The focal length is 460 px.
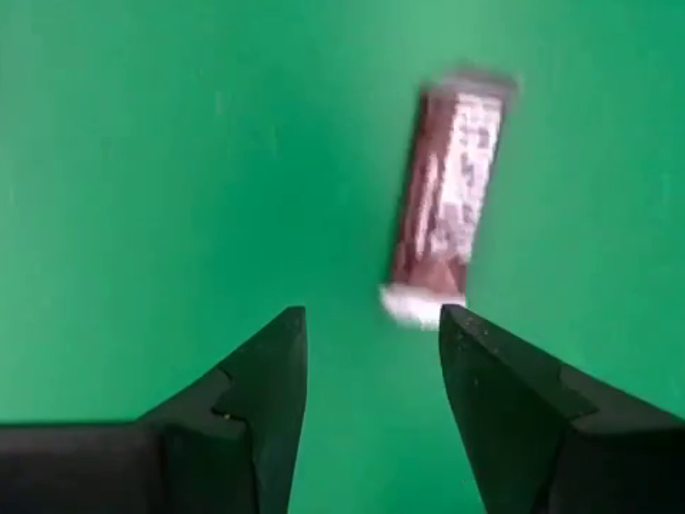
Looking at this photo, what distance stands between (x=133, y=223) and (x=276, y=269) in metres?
0.05

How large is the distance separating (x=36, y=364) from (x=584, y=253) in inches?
8.40

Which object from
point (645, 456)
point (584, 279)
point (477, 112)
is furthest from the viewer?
point (584, 279)

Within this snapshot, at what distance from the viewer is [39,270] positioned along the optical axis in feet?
0.55

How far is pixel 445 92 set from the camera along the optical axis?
0.15m

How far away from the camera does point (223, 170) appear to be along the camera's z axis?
6.44 inches

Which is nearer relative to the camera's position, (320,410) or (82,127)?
(82,127)

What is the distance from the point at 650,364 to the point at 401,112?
0.14 meters

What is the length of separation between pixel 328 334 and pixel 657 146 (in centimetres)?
13.6

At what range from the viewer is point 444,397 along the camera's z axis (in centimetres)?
18.5

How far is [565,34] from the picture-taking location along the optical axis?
0.16 m

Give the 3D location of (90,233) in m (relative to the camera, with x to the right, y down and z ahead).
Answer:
(-0.092, -0.009, 0.167)

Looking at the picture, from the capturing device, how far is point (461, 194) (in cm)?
16.0

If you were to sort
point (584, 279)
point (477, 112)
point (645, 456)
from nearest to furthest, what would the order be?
point (645, 456), point (477, 112), point (584, 279)

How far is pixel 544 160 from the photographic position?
167 mm

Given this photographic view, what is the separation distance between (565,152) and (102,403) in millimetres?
199

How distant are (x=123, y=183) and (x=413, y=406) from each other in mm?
138

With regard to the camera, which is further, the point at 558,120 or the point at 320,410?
the point at 320,410

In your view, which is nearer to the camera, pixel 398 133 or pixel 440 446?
pixel 398 133

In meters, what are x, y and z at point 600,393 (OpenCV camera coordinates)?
(0.037, 0.019, 0.067)

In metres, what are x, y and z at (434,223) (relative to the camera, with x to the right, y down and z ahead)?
(0.032, -0.012, 0.162)

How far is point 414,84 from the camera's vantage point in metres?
0.16

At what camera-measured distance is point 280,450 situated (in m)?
0.07
